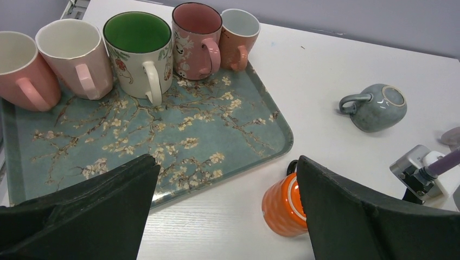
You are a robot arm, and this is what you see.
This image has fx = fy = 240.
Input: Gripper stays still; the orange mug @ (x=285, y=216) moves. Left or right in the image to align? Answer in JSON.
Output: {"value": "left"}
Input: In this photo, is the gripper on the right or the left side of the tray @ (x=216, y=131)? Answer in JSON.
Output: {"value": "right"}
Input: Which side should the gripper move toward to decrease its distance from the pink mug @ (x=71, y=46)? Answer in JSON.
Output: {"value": "left"}
